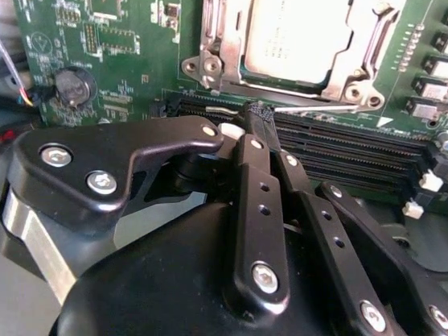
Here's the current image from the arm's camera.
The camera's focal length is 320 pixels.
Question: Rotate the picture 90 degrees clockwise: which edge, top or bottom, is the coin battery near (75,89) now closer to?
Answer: top

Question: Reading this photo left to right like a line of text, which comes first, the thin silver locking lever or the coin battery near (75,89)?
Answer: the coin battery

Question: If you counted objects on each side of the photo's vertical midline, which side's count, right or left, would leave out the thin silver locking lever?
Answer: left

